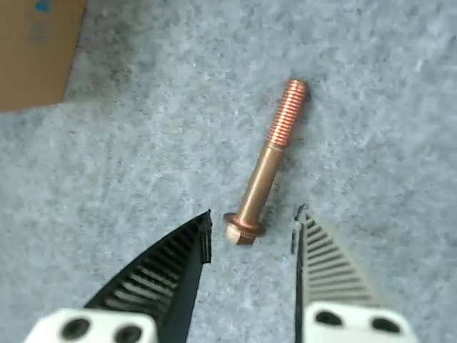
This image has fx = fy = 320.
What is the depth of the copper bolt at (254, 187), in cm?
14.5
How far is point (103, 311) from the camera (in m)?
0.08
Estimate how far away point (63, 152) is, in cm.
17.6
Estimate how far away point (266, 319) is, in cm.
17.5
